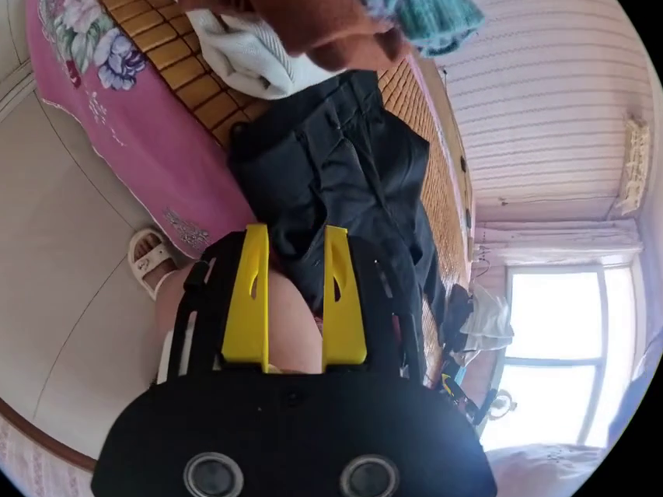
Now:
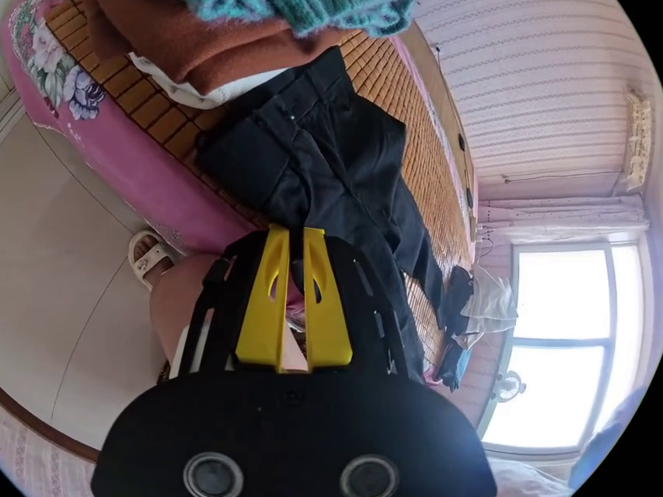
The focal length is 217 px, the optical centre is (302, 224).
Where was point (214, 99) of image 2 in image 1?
[282, 89]
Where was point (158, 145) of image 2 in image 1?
[205, 130]
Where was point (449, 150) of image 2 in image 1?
[453, 171]
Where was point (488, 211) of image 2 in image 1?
[484, 232]
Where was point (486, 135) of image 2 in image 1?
[487, 158]
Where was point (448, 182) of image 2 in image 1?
[452, 201]
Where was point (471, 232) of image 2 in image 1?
[468, 252]
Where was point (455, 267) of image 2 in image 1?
[454, 286]
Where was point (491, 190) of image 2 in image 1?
[488, 212]
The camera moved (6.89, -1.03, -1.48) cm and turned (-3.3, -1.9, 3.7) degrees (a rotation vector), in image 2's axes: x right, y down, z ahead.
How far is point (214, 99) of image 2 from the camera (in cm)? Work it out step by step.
In image 1: (282, 89)
Lens distortion: too large to triangulate
Depth by eye ≈ 18.8 cm
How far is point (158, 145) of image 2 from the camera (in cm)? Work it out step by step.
In image 1: (205, 130)
Lens distortion: too large to triangulate
Depth by eye ≈ 21.6 cm
